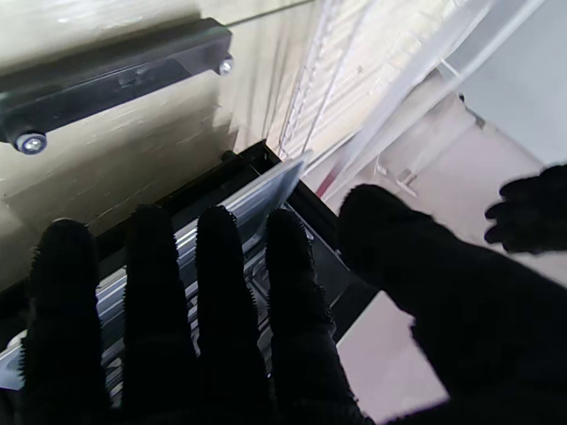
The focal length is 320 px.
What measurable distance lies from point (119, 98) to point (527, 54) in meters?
1.076

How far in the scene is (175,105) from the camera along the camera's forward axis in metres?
0.209

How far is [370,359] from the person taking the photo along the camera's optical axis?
554 millimetres

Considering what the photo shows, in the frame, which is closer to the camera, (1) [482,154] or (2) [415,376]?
(2) [415,376]

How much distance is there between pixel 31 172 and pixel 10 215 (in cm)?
3.4

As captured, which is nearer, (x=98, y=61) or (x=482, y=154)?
(x=98, y=61)

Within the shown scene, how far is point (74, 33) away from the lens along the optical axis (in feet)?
0.416

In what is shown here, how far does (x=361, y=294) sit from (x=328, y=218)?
0.225ft

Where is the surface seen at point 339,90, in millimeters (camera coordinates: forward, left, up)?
(399, -67, 149)

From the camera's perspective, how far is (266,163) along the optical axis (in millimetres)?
297

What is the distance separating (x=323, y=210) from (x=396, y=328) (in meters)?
0.397

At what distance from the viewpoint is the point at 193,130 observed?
0.814ft

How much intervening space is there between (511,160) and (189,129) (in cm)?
84.9

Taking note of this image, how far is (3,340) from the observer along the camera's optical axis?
17.9 centimetres

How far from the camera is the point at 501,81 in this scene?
92.2 cm

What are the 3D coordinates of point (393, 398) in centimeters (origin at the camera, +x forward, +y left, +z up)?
(52.8, -17.3, -29.7)

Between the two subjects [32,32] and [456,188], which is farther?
[456,188]

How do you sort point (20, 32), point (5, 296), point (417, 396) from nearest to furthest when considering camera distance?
point (20, 32)
point (5, 296)
point (417, 396)

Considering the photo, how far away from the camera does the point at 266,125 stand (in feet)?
1.114

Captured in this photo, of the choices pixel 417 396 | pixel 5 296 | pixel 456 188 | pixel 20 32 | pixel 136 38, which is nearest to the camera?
pixel 20 32

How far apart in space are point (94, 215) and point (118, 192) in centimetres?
2.6

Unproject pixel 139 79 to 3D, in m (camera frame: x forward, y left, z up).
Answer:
(0.140, 0.065, 0.060)

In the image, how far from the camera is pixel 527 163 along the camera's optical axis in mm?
824
